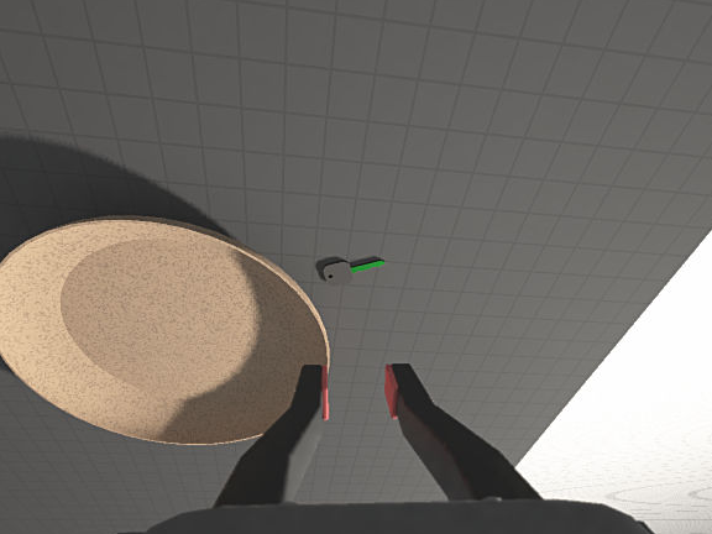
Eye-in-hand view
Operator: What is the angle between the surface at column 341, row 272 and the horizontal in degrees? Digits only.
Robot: 0
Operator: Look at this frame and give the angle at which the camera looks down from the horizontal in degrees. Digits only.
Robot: 55
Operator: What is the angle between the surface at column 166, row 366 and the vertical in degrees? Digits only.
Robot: 90
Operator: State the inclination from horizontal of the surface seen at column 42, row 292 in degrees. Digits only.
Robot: 30
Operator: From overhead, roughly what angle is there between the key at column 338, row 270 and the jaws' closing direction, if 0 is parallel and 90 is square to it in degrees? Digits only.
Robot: 15
